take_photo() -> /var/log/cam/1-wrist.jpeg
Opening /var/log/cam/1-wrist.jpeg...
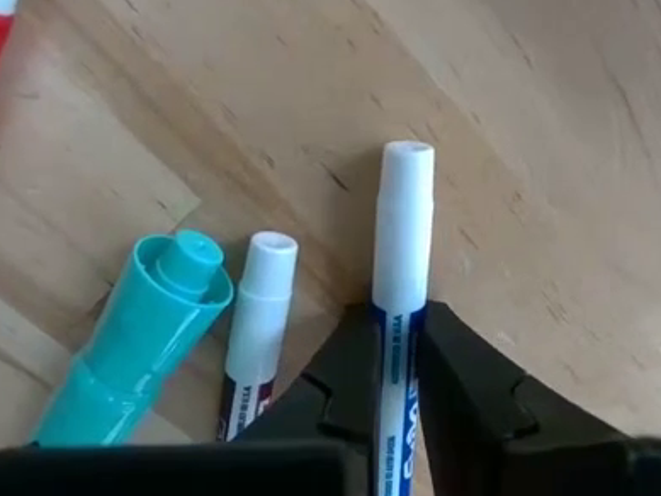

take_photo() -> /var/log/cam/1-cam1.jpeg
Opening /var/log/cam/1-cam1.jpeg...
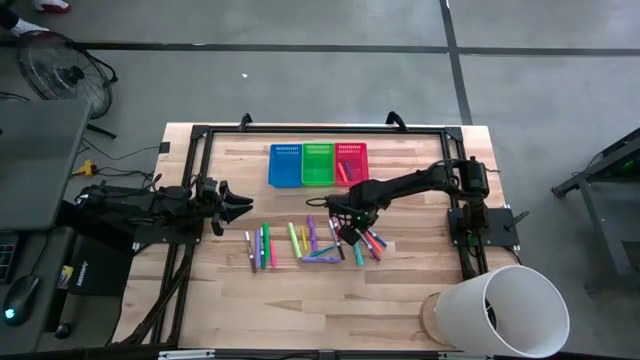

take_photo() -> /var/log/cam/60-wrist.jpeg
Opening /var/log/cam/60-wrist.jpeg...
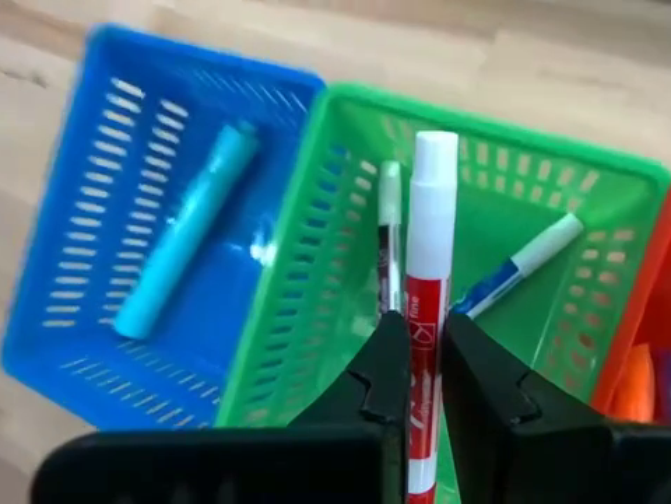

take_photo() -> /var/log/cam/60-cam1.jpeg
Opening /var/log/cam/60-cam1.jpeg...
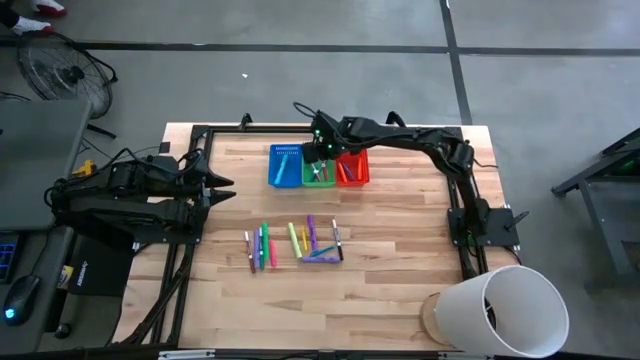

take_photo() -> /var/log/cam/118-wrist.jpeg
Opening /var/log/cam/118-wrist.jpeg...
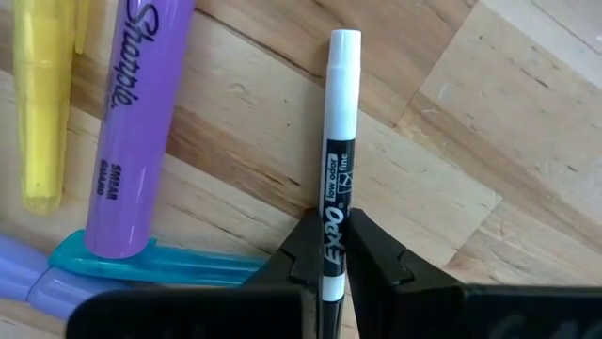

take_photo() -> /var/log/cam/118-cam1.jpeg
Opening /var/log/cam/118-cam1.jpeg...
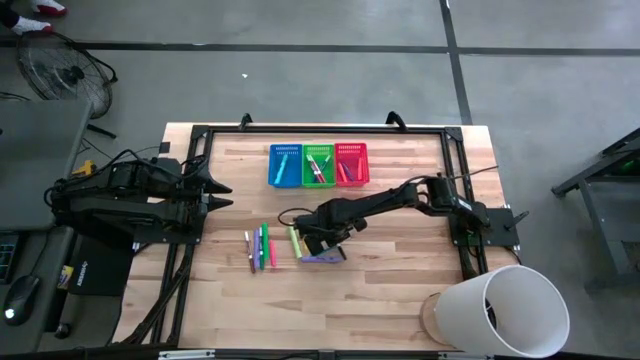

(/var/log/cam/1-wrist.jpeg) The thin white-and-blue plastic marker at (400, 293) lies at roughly 9.7 cm from the camera.
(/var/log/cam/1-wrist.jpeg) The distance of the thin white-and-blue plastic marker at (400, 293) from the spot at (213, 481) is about 6.4 cm.
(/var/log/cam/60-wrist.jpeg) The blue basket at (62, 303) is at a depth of 22.2 cm.
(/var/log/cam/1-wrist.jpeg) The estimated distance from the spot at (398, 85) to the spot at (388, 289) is 3.5 cm.
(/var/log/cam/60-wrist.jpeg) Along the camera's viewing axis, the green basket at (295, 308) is 17.9 cm out.
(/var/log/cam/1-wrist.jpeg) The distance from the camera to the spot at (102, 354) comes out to 9.7 cm.
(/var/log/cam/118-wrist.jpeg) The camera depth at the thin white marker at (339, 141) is 8.8 cm.
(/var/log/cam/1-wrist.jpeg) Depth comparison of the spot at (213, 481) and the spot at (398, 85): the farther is the spot at (398, 85).
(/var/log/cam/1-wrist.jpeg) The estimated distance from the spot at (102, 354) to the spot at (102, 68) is 4.8 cm.
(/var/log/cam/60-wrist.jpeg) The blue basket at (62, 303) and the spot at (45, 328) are 1.3 cm apart.
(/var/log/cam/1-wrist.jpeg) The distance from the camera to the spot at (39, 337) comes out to 10.8 cm.
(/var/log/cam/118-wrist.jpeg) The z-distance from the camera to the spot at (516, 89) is 9.2 cm.
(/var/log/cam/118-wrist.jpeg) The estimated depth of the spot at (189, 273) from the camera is 10.3 cm.
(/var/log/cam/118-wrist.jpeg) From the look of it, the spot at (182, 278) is 10.2 cm from the camera.
